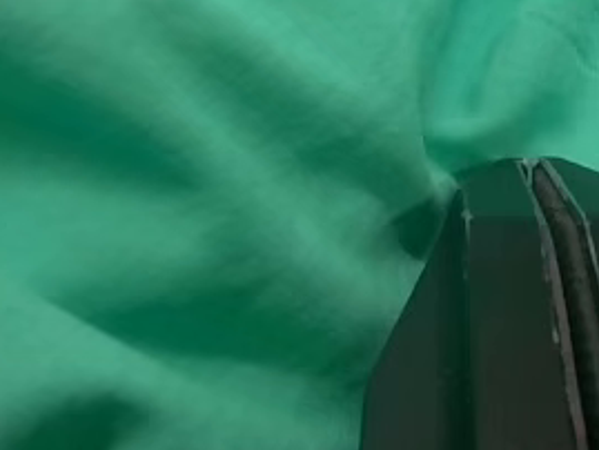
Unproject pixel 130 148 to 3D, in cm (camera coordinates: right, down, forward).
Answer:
(-1.4, -0.6, 7.4)

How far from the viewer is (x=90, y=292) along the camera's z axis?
0.239 feet

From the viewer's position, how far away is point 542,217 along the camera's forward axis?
7.2 cm

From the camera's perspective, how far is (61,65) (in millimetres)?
71

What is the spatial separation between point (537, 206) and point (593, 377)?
0.016 m

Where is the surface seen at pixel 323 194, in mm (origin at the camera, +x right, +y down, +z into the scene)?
(2, -3, 81)

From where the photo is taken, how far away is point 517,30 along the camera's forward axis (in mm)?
92

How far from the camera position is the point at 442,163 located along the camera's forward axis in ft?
0.287

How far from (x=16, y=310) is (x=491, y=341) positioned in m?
0.035

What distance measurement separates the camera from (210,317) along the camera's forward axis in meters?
0.076

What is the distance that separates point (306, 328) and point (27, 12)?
0.034 m

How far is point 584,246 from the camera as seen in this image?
68 millimetres

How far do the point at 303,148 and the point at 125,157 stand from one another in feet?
0.051

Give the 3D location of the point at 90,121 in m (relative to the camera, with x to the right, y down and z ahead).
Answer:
(-0.016, -0.008, 0.073)

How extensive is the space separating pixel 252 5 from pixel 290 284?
2.5 centimetres

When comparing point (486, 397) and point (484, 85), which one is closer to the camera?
point (486, 397)

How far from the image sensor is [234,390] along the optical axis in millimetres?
76

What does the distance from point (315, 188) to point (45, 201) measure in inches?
0.88

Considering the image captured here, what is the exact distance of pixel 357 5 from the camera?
8.4 cm
